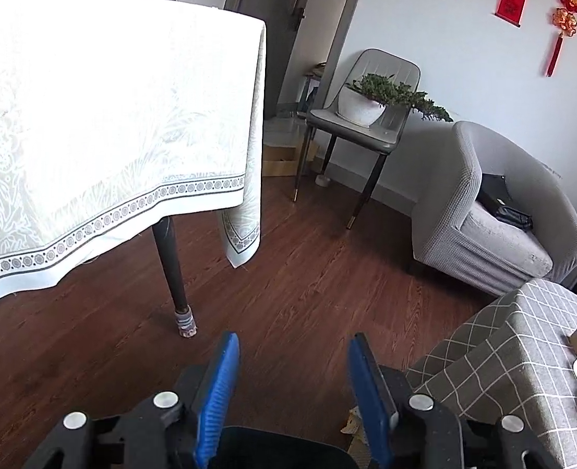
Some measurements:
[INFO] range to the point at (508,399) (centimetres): 22.8
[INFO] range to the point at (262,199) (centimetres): 148.0
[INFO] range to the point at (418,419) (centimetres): 6.7
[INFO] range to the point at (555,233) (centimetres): 101.7
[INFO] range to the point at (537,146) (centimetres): 127.7
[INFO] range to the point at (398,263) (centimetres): 131.6
